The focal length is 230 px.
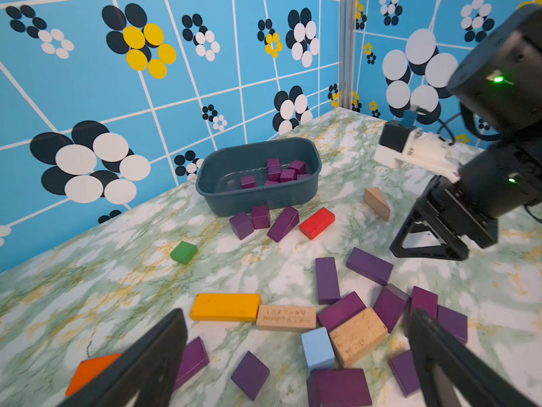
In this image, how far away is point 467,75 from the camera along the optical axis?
159 mm

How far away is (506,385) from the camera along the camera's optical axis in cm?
5.7

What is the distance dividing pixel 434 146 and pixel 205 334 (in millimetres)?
349

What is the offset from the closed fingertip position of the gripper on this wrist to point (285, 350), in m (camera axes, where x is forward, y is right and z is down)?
(0.186, 0.010, 0.120)

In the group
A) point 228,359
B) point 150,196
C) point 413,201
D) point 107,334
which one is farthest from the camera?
point 150,196

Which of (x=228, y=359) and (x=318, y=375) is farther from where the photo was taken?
(x=228, y=359)

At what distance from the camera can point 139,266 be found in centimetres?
41.6

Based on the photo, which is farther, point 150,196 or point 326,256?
point 150,196

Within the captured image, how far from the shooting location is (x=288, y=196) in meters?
0.432

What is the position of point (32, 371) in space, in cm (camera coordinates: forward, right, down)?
(32.5, -29.1, 19.3)

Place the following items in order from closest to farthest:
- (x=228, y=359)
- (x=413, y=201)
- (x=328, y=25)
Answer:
(x=228, y=359)
(x=413, y=201)
(x=328, y=25)

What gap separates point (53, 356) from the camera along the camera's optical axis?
0.333 m

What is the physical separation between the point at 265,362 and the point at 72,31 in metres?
0.536

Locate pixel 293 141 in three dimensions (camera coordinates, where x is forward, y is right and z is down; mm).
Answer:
(522, 57, -136)

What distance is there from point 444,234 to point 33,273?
0.627 metres

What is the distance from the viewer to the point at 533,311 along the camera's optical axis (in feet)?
0.835

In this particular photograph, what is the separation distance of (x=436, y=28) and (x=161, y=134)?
0.703 metres

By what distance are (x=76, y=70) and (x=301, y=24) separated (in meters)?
0.522

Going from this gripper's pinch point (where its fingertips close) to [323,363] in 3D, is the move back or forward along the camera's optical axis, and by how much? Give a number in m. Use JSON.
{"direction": "forward", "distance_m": 0.147}

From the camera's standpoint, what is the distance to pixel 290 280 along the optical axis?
34.7cm

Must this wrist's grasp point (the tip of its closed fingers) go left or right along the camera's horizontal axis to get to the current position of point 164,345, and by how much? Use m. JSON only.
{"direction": "left", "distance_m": 0.047}

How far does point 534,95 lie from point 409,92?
0.593m

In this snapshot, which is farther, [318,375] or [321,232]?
[321,232]

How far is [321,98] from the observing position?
763mm

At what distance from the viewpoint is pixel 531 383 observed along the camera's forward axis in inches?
8.45

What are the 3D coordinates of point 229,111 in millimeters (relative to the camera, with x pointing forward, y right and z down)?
(586, -103, -224)

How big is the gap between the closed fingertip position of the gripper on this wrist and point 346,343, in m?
0.195
